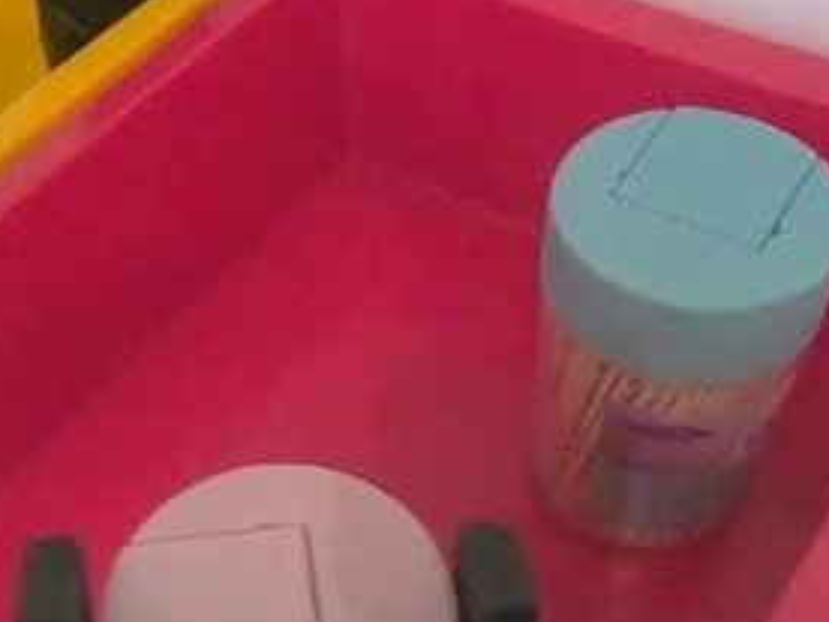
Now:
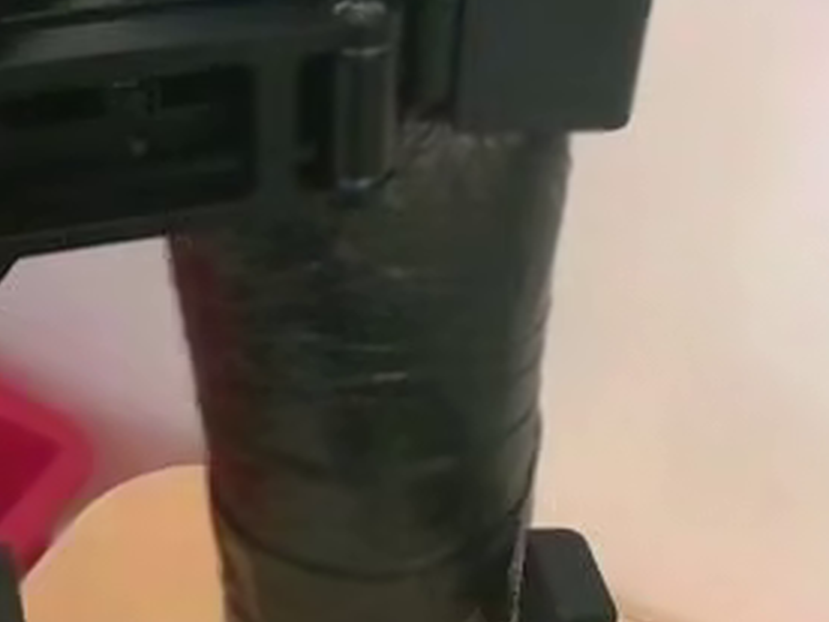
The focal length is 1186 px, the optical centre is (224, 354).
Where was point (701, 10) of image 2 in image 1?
out of view
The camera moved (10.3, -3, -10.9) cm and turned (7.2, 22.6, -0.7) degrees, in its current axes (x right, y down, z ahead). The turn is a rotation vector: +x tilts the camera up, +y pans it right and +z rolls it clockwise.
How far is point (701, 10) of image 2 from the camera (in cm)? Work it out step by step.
In image 1: out of view, so can't triangulate
Depth ≈ 24.3 cm
